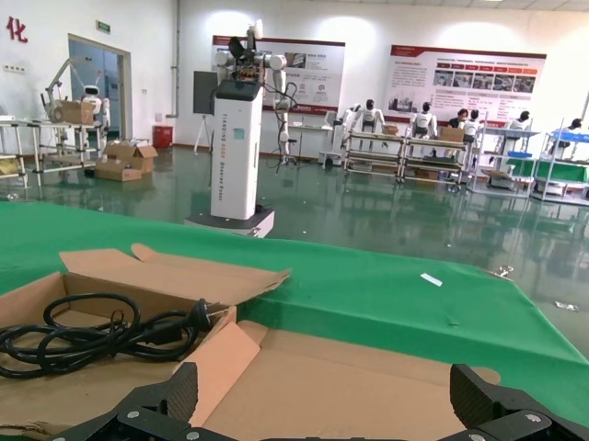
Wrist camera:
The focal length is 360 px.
- Check if point [493, 87] is closer to camera than point [568, 235]. (yes/no)
- No
- Check if point [131, 274] is closer to camera than point [409, 77]. (yes/no)
- Yes
- Check if point [127, 43] is closer to camera than point [324, 213]. (yes/no)
- No
- What's the camera depth reading for point [550, 68]? Measure in meters. Answer in a sentence.
- In this image, the depth of point [550, 68] is roughly 5.63 meters.
- I want to know how far point [324, 213] is from point [131, 274]. Measure in meters. Answer in a sentence.
- Going straight from point [324, 213] to point [131, 274] covers 3.46 meters.
- Now find how far point [568, 235] is from point [550, 68]. Measure in meters. Answer in a sentence.
- The 3D distance between point [550, 68] and point [568, 235] comes to 3.27 meters.
